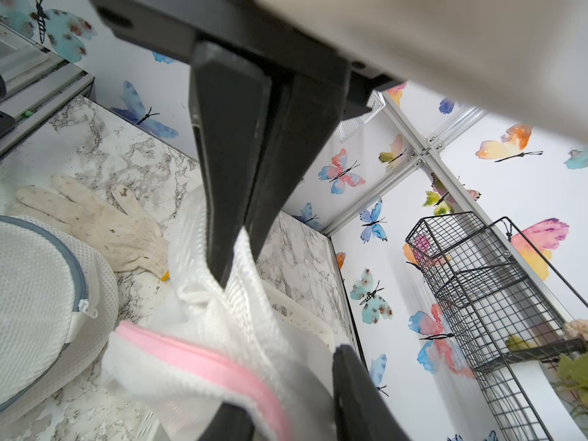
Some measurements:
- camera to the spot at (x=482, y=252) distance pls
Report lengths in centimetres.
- 49.3cm
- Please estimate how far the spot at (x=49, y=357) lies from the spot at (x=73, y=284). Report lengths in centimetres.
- 5.5cm
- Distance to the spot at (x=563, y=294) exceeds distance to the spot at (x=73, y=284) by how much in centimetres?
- 18.4cm
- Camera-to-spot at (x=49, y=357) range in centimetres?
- 20.4cm
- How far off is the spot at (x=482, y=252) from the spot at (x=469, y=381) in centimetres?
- 23.3cm
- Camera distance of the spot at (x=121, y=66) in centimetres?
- 51.4cm
